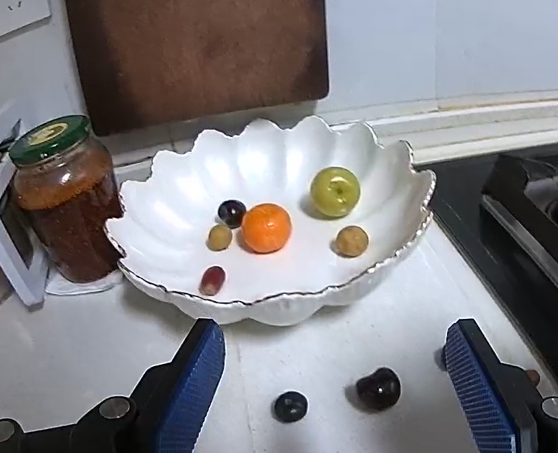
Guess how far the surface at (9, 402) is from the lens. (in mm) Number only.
280
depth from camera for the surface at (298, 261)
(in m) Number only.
0.368
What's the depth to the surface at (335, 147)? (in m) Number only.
0.454
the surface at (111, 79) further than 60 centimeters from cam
no
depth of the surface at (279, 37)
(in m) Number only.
0.402
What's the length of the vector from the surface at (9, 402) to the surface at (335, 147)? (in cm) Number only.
41.4
